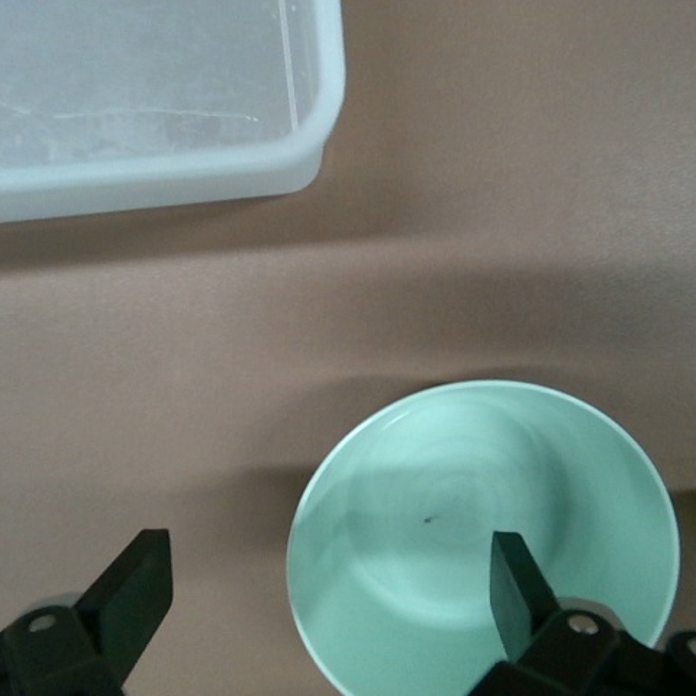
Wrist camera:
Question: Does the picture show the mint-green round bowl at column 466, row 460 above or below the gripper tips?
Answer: above

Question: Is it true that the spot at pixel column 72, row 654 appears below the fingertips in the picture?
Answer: yep

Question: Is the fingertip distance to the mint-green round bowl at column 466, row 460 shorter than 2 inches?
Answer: nope

